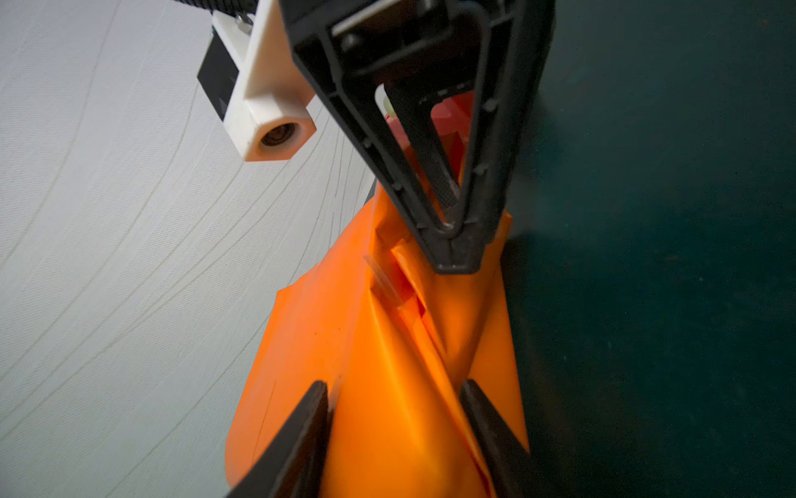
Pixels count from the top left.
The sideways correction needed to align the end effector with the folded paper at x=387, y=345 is 0.2 cm left.
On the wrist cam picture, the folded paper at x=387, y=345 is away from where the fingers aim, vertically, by 3.4 cm up.
